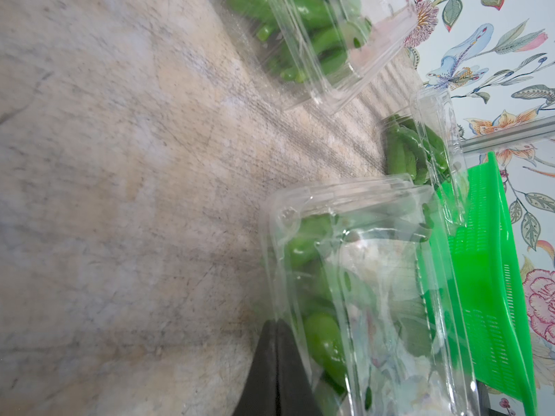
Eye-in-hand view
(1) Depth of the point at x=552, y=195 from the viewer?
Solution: 58.6 cm
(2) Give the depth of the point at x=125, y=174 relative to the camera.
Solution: 10.7 cm
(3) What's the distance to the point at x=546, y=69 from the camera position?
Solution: 48.0 cm
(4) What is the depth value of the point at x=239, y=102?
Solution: 15.8 cm
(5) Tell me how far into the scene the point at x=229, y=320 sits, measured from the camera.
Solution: 13.5 cm
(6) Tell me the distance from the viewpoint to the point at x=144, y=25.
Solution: 12.0 cm
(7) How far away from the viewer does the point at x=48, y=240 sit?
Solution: 8.8 cm
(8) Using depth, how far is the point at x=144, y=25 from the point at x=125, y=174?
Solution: 7.6 cm
